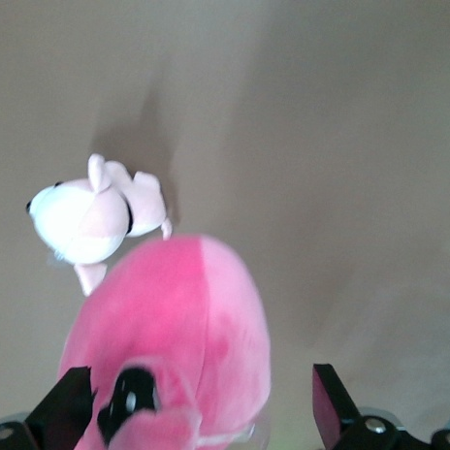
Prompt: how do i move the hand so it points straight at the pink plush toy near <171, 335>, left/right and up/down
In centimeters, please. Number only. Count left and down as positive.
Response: [+1.7, -0.6]

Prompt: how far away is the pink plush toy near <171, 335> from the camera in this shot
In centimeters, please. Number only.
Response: 18.9

